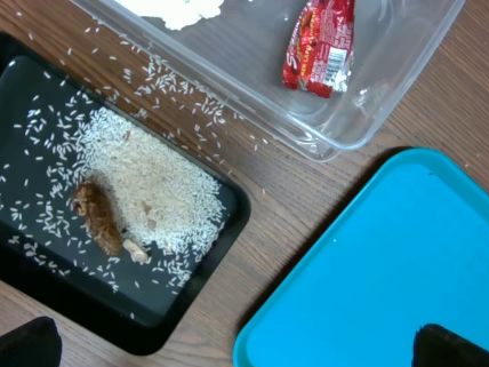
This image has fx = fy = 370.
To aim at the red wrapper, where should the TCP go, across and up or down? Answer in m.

0.070 m right, 0.056 m up

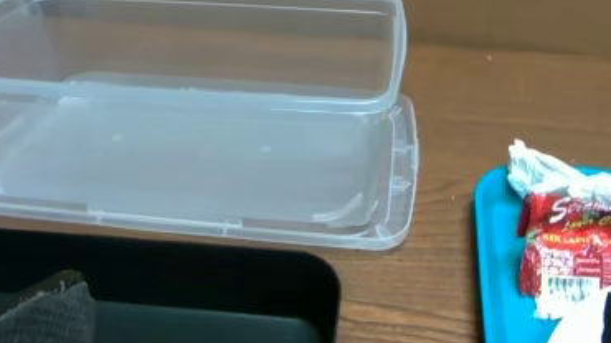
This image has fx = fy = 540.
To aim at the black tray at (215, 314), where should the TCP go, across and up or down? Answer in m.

0.072 m left, 0.151 m down

